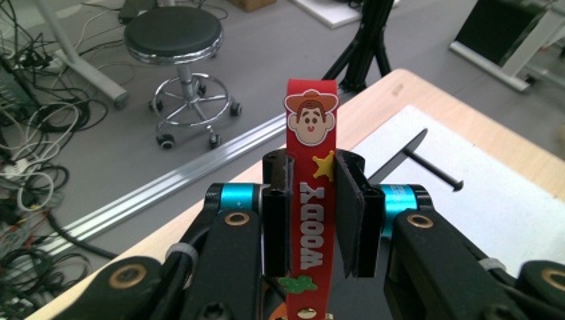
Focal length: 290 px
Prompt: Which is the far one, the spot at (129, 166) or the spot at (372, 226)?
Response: the spot at (129, 166)

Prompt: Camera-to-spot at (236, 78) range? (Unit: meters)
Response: around 1.506 m

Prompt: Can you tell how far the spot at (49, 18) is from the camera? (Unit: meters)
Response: around 1.174 m

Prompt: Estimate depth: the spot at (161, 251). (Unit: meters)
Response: around 0.347 m

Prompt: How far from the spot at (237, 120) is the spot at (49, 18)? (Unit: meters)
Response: around 0.860 m

